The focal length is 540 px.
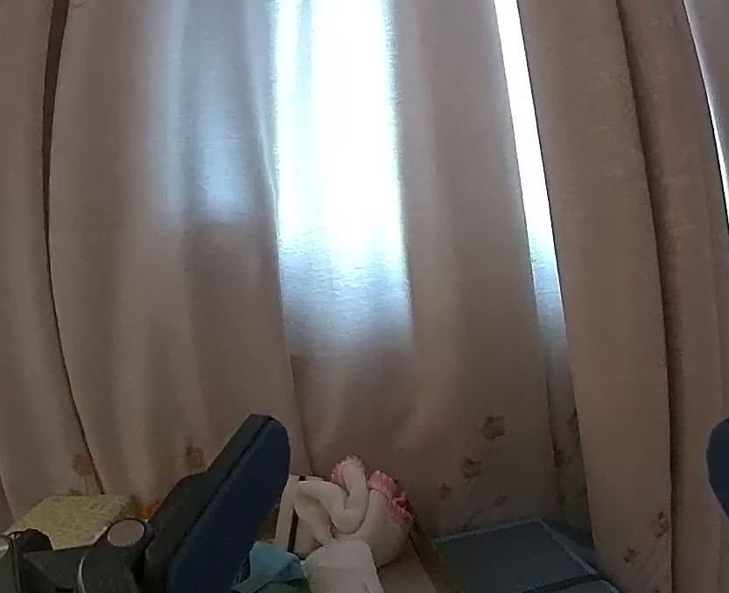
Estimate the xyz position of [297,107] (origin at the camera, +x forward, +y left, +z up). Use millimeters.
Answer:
(393, 55, 142)

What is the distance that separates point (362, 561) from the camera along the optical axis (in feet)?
0.828

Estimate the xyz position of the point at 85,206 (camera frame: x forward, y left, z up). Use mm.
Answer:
(379, 224, 65)

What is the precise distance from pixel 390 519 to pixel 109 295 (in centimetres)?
26.2

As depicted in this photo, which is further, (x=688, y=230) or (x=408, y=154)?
(x=408, y=154)

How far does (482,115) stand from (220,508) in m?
0.340

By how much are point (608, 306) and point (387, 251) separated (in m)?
0.167

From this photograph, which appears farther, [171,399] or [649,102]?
[171,399]

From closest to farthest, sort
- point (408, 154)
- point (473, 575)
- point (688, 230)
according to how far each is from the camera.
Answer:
point (688, 230) → point (473, 575) → point (408, 154)

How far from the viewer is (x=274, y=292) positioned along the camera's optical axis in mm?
385

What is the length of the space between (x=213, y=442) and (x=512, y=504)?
0.787ft

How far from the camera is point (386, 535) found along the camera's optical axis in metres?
0.297

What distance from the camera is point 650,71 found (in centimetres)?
25.9

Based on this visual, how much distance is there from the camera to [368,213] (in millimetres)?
388

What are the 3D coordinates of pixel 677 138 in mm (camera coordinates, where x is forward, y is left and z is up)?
(254, -172, 89)

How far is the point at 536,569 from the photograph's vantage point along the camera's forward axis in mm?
320

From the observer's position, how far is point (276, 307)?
385mm

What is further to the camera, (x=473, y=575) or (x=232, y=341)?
(x=232, y=341)

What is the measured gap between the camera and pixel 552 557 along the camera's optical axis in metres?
0.332

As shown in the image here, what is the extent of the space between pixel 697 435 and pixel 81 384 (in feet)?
1.456

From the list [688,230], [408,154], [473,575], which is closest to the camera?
[688,230]

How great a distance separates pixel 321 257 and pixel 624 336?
0.708ft

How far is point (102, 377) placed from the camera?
394 mm
